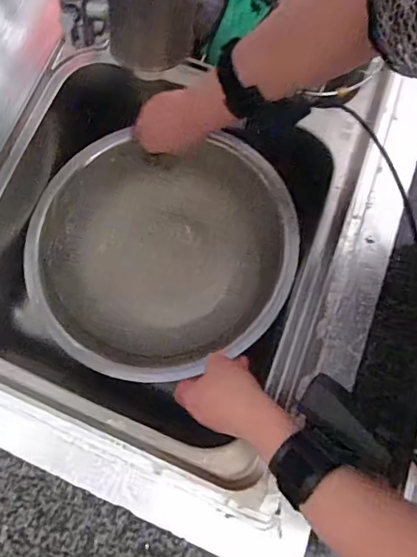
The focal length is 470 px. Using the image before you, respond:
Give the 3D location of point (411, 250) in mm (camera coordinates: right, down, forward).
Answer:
(199, -36, 529)

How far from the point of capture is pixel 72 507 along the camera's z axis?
1.449 ft

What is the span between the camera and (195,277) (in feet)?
2.07

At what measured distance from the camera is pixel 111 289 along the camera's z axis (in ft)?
2.01

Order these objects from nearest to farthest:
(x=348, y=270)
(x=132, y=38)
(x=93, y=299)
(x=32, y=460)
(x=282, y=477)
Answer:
1. (x=132, y=38)
2. (x=282, y=477)
3. (x=32, y=460)
4. (x=348, y=270)
5. (x=93, y=299)

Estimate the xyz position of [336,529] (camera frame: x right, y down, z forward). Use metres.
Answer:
(0.080, 0.167, 0.368)

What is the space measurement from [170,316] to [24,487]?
10.29 inches

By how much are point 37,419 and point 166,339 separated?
0.20 meters

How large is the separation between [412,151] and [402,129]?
37 millimetres

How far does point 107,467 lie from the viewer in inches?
17.80

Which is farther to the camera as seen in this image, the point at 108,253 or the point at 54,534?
the point at 108,253

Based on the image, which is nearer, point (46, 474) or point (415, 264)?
point (46, 474)

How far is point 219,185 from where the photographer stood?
2.070 ft

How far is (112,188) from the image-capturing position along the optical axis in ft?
2.05

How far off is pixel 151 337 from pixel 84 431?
0.571 feet

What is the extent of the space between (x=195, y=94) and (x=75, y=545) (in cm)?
43.7

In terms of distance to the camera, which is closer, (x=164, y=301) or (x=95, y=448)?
(x=95, y=448)

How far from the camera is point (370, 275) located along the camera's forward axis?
1.709 feet

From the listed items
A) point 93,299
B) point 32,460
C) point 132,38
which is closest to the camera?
point 132,38

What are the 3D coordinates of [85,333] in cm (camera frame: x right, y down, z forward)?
(-16.1, 6.5, 58.9)

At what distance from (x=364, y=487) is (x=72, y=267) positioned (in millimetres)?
397

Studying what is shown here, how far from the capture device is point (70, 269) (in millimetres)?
601

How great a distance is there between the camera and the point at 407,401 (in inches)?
19.68
